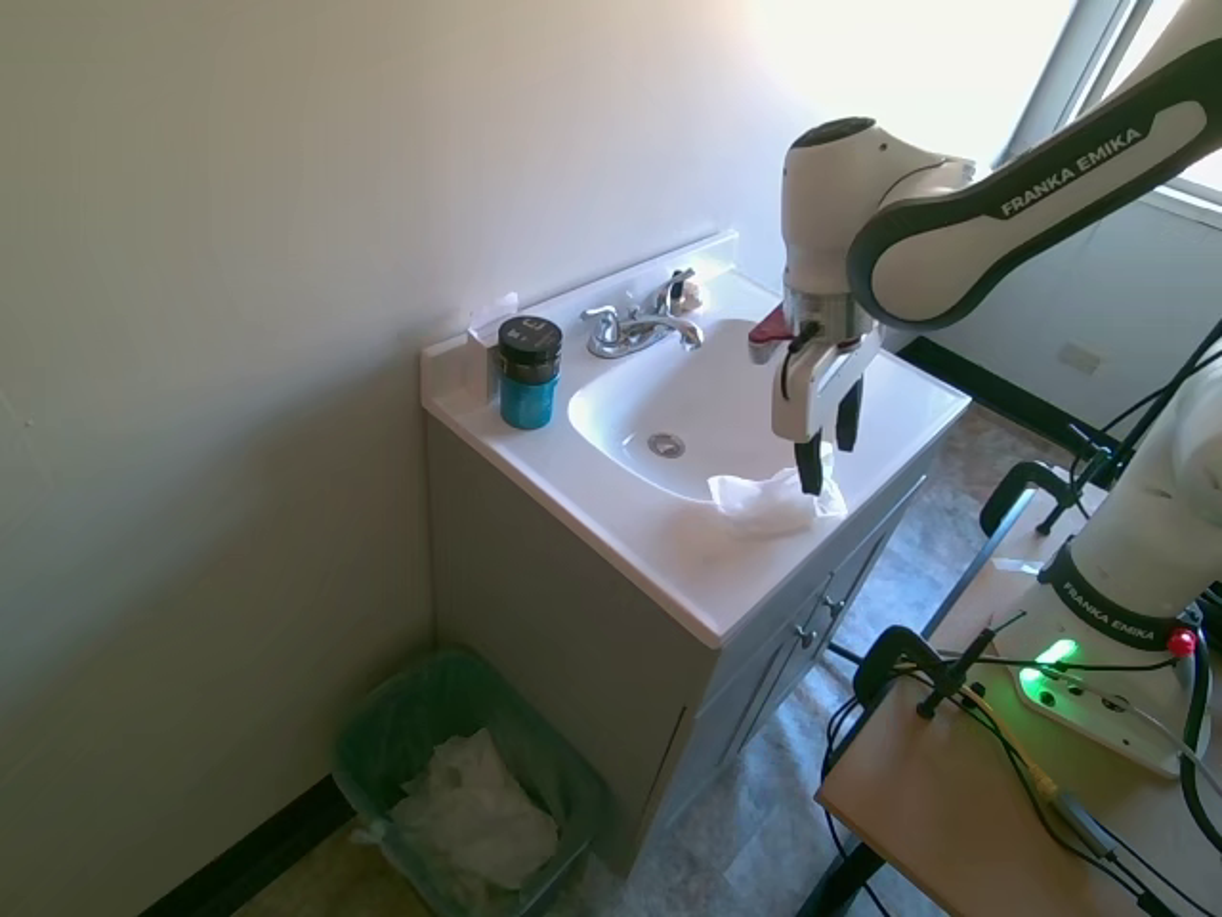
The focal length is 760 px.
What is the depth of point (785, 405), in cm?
68.0
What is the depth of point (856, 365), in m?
0.753
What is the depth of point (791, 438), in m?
0.694
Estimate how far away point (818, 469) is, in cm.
75.6
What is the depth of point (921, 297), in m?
0.540
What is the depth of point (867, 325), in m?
0.682
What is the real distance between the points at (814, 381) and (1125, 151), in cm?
27.5
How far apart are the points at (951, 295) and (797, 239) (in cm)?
15.7
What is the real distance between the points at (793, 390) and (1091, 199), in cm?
25.8
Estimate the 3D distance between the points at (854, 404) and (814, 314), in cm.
16.4
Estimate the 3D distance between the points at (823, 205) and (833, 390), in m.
0.178
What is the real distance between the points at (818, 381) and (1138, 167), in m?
0.282
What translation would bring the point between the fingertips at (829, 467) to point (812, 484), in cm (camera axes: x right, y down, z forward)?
-2.9, 1.7, -3.9
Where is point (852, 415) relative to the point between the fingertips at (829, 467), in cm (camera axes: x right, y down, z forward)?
2.3, -5.5, -0.6
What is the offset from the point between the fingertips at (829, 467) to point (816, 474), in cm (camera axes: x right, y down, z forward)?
-2.9, 0.7, -5.3
